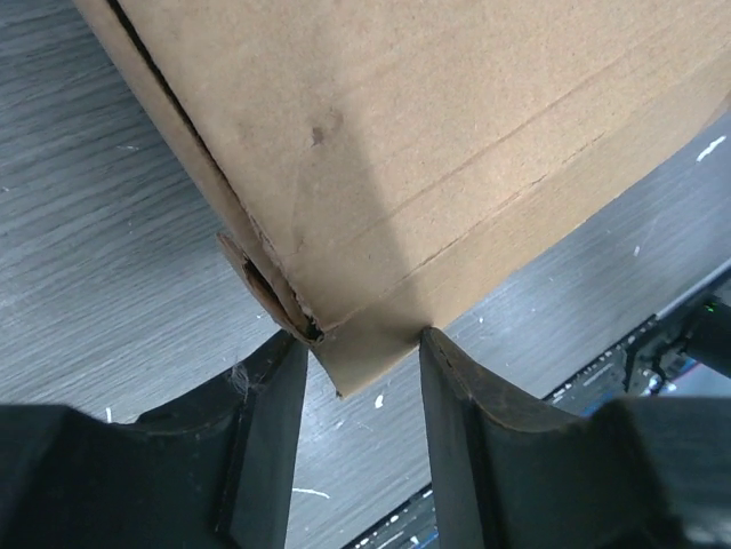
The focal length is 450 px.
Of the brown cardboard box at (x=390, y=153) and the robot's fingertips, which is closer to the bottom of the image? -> The robot's fingertips.
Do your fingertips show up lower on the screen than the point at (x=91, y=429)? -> No.
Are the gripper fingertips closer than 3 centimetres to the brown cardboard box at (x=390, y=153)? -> No.
